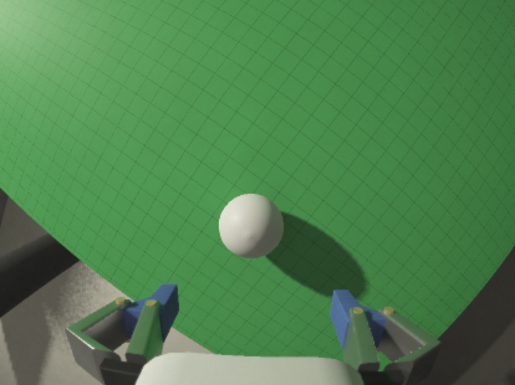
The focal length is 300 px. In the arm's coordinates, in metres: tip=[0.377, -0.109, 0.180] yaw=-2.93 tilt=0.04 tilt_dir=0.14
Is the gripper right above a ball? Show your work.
Ball: at (251, 226)
Where the gripper would land: (262, 242)
Gap right in the image ≈ -0.008 m
Gap up in the image ≈ 0.013 m
Image right, in the arm's axes = (cos(yaw), sin(yaw)) = (cos(-2.93), sin(-2.93)) = (-0.978, -0.210)
Image up, in the arm's axes = (-sin(yaw), cos(yaw)) = (0.210, -0.978)
Move = gap right · image right + gap up · image up = -0.008 · (-0.978, -0.210) + 0.013 · (0.210, -0.978) = (0.011, -0.011) m
New position = tip + move = (0.377, -0.109) + (0.011, -0.011) = (0.388, -0.120) m
Length of the move = √(0.011² + (-0.011)²) = 0.016 m
Lined up (within 0.02 m)? 0.016 < 0.02, so yes
